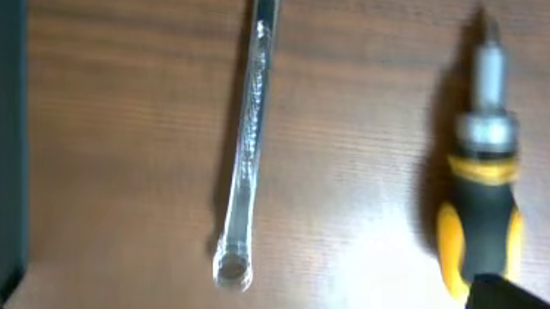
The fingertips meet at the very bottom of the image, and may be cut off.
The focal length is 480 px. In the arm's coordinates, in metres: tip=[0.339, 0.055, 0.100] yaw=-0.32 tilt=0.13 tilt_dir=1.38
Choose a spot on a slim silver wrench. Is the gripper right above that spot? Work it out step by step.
Slim silver wrench: at (255, 79)
Where the gripper would land: (238, 123)
Offset right in the picture: about 0.007 m
Offset up in the picture: about 0.019 m
Picture right, in the arm's axes = (cos(yaw), sin(yaw)) = (cos(-0.32), sin(-0.32)) = (0.949, -0.315)
Picture up, in the arm's axes = (-sin(yaw), cos(yaw)) = (0.315, 0.949)
Move = offset right * picture right + offset up * picture up = 0.007 * (0.949, -0.315) + 0.019 * (0.315, 0.949) = (0.013, 0.016) m
Goal = tip + move = (0.339, 0.055) + (0.013, 0.016) = (0.352, 0.071) m
Length of the move = sqrt(0.013^2 + 0.016^2) = 0.021 m
Lined up (within 0.02 m)? 0.021 >= 0.02, so no
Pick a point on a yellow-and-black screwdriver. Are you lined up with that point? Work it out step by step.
Yellow-and-black screwdriver: at (481, 204)
Where the gripper would land: (238, 123)
Offset right in the picture: about 0.095 m
Offset up in the picture: about -0.024 m
Picture right, in the arm's axes = (cos(yaw), sin(yaw)) = (cos(-0.32), sin(-0.32)) = (0.949, -0.315)
Picture up, in the arm's axes = (-sin(yaw), cos(yaw)) = (0.315, 0.949)
Move = offset right * picture right + offset up * picture up = 0.095 * (0.949, -0.315) + (-0.024) * (0.315, 0.949) = (0.083, -0.053) m
Goal = tip + move = (0.339, 0.055) + (0.083, -0.053) = (0.422, 0.002) m
Length of the move = sqrt(0.083^2 + (-0.053)^2) = 0.098 m
Lined up (within 0.02 m)? 0.098 >= 0.02, so no
